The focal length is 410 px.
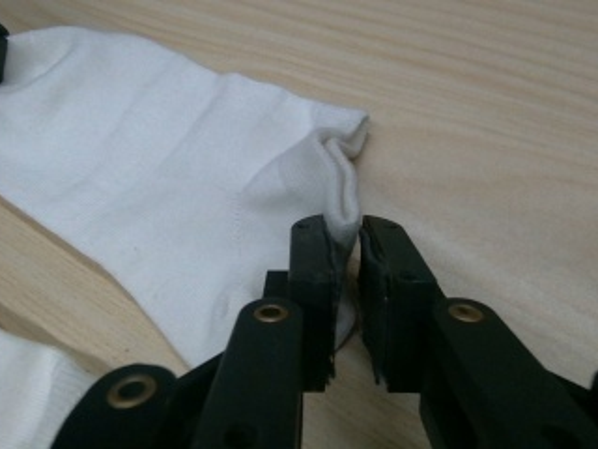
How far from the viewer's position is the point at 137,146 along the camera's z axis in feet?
0.452

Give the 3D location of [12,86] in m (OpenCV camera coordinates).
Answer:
(-0.114, -0.055, 0.163)

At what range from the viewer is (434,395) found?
0.220 ft

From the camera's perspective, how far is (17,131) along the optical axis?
153 millimetres

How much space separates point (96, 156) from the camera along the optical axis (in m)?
0.140

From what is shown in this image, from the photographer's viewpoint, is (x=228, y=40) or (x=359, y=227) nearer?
(x=359, y=227)

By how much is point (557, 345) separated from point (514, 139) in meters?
0.063

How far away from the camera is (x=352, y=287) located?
0.315 ft

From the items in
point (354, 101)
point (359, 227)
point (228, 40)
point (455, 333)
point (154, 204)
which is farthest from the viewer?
point (228, 40)

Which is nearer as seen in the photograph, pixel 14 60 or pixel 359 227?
pixel 359 227

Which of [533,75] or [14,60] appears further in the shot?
[14,60]

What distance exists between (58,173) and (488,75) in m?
0.152

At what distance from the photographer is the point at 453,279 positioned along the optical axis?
0.363 ft

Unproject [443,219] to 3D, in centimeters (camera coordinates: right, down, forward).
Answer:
(4.3, -0.1, 11.8)

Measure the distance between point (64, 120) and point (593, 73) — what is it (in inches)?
7.37

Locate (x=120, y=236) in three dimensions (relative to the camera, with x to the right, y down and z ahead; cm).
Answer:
(-5.0, 0.3, 11.6)

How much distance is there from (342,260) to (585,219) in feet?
0.240

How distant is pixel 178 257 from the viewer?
0.107 m

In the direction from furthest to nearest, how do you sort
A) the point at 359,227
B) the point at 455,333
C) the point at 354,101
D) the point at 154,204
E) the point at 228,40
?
the point at 228,40 > the point at 354,101 > the point at 154,204 > the point at 359,227 > the point at 455,333

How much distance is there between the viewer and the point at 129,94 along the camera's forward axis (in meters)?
0.153

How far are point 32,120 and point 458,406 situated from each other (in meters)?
0.169

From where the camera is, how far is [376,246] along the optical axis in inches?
3.35
